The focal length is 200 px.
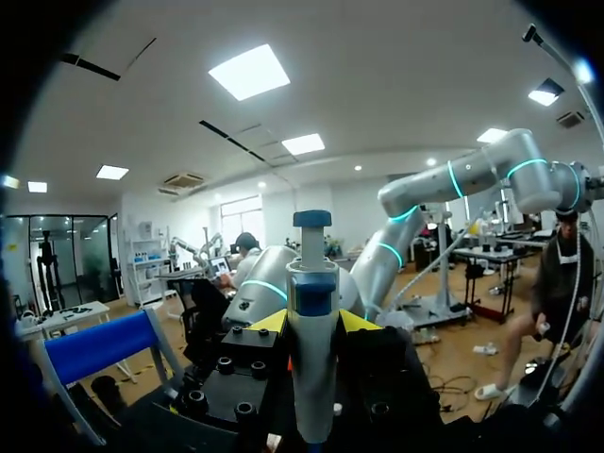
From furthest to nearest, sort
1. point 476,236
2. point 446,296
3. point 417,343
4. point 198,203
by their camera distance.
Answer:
point 198,203 > point 476,236 > point 446,296 > point 417,343

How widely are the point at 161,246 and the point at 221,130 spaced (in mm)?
3408

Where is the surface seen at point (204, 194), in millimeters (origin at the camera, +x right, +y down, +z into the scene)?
(-2763, -1061, 4570)

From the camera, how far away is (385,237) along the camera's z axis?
18.10 inches

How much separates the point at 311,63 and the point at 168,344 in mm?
2053

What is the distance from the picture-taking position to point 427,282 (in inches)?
129.61

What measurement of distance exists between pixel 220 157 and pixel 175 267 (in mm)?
3024

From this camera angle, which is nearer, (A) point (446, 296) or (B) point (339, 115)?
(A) point (446, 296)

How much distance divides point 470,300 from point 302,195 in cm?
460.8

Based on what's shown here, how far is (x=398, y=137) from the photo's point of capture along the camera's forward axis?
2955 mm

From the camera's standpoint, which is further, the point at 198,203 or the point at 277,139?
the point at 198,203

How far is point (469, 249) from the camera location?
1992 mm

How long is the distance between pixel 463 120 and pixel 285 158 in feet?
10.676

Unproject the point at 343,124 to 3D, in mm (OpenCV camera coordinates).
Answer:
(448, -1595, 2516)

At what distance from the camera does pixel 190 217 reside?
504.4 centimetres

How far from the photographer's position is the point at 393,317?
1669 mm

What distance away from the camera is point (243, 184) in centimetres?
438.7

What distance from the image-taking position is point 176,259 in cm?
249.6

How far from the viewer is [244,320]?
23.2 cm

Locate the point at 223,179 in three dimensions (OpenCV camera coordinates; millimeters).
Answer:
(-2008, -1280, 4123)

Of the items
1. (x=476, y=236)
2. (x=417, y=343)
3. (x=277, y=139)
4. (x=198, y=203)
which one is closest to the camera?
(x=417, y=343)

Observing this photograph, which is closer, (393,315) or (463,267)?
(393,315)

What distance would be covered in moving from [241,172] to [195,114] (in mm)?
2218
